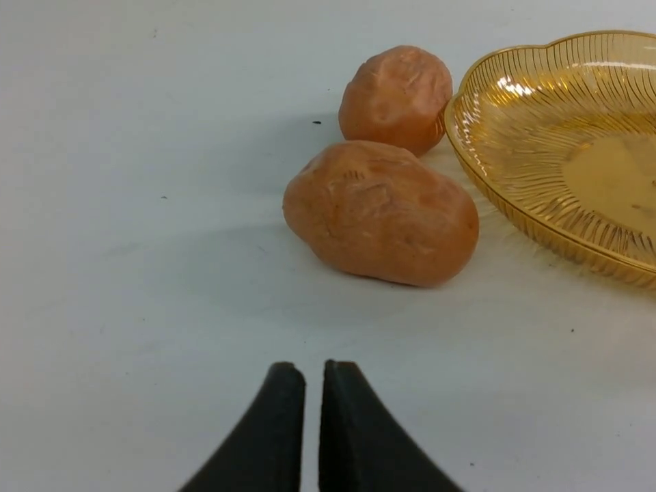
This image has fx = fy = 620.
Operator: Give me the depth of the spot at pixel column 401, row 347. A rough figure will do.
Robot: 28 centimetres from the camera.
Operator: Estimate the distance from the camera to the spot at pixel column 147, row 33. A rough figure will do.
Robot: About 54 centimetres from the camera.
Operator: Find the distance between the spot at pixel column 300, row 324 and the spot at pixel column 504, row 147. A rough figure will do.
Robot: Roughly 18 centimetres in a straight line.
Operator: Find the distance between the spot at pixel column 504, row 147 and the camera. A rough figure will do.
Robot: That's 38 centimetres.
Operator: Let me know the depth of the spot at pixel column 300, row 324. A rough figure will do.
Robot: Roughly 29 centimetres.
